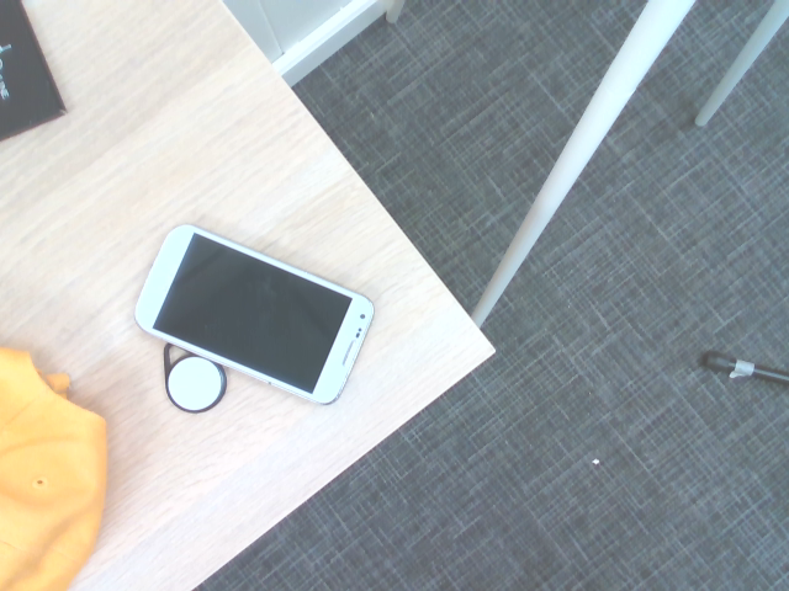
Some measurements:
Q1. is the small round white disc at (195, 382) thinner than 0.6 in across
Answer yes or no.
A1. No.

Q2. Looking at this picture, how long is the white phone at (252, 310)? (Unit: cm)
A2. 13.0 cm.

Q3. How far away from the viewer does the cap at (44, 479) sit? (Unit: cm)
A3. 37.7 cm.

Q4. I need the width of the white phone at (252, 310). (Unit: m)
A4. 0.067 m.

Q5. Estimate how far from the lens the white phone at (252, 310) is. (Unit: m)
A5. 0.426 m.

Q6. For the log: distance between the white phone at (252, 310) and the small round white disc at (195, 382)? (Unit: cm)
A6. 5.3 cm.

